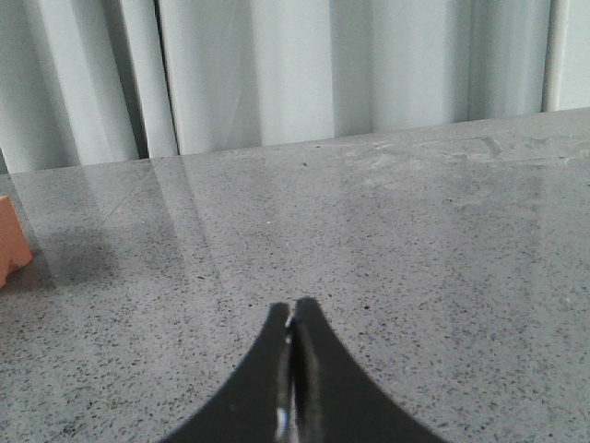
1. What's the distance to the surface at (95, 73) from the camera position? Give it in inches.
24.5 in
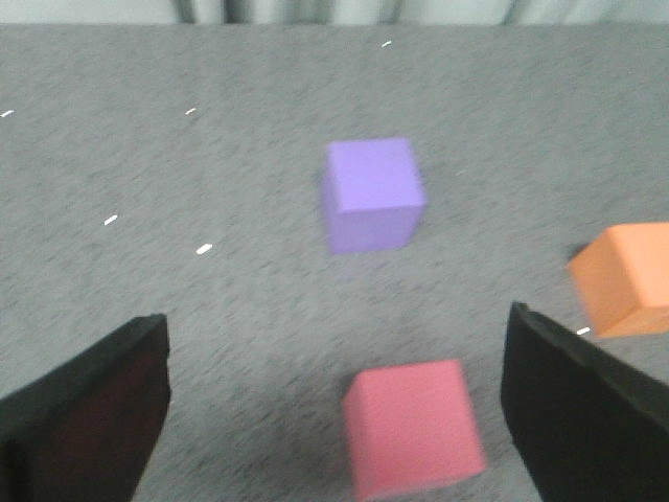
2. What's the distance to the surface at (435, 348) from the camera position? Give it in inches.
14.3 in
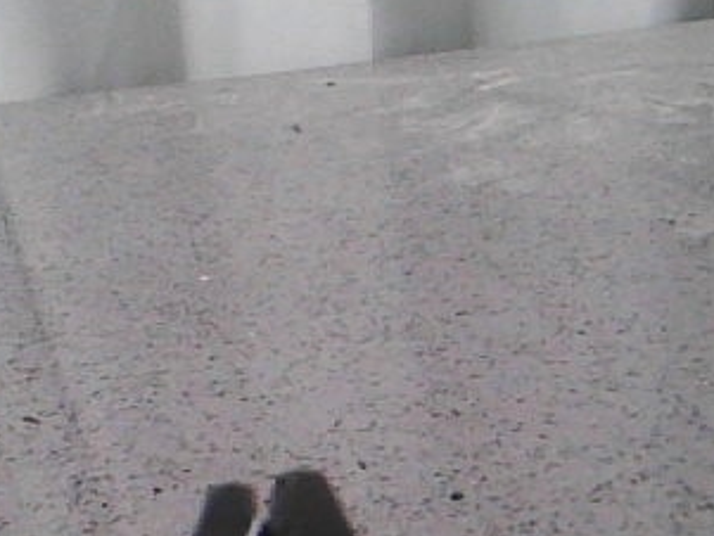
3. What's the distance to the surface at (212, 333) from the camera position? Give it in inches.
14.7 in
